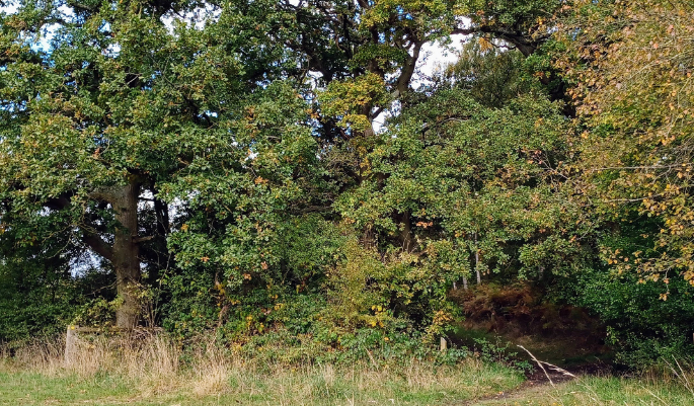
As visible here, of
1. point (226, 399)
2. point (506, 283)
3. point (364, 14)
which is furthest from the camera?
point (506, 283)

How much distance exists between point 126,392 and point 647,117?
28.0ft

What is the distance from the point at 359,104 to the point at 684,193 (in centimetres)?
715

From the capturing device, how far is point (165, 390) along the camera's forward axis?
9238 millimetres

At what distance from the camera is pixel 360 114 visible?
13117 millimetres

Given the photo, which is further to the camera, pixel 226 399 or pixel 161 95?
pixel 161 95

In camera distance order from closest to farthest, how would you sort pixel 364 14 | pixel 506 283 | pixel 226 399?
pixel 226 399 → pixel 364 14 → pixel 506 283

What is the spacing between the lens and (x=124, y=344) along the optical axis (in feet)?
38.3

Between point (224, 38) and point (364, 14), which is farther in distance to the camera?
point (364, 14)

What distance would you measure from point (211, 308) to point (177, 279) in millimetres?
899

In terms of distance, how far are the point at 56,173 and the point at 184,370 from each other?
4111mm

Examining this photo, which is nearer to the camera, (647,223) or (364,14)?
(647,223)

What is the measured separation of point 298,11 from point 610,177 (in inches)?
346

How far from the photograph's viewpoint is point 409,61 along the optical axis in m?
14.7

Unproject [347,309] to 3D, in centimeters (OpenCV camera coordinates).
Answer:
(-1, 197, 1118)

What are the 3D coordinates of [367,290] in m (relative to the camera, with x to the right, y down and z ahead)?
(0.36, 1.64, 11.44)

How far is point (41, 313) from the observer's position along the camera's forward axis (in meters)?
13.3

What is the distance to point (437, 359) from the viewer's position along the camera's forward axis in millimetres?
11114

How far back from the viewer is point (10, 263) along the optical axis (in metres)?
13.5

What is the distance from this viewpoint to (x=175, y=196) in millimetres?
10645

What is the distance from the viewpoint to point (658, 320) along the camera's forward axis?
33.1ft

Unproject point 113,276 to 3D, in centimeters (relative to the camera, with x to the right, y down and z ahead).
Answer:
(-545, 173, 1368)

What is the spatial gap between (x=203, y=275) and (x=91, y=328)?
9.06 ft
